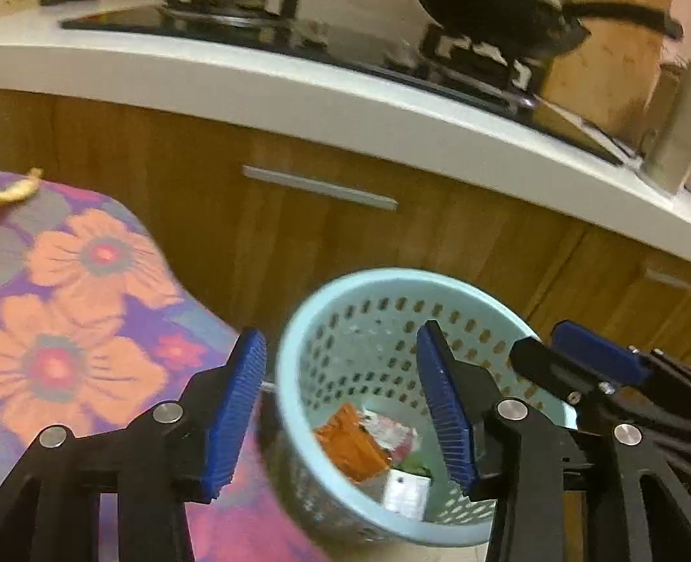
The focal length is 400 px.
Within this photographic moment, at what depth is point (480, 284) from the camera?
0.448m

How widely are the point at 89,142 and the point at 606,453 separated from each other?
0.450 metres

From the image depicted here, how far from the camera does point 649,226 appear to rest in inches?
14.57

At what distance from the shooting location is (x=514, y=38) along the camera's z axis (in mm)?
438

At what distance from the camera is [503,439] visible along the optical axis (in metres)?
0.076

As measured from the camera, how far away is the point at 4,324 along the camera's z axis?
6.85 inches

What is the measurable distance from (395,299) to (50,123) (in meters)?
0.416

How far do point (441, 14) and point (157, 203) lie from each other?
18.56 inches

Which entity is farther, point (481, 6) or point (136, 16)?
point (481, 6)

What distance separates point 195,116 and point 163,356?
0.223m

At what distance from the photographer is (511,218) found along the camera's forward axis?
38.6cm

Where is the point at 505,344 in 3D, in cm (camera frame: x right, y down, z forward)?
(16.9, 7.0, 40.0)

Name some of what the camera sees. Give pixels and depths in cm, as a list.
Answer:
- basket (300, 326): 32.1 cm

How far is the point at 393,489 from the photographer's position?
0.303 m

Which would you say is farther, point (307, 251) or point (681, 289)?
point (681, 289)

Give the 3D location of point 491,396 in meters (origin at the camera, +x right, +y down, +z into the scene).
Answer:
(0.035, 0.028, 0.089)

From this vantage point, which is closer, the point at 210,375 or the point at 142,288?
the point at 210,375

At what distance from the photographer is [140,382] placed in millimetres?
187
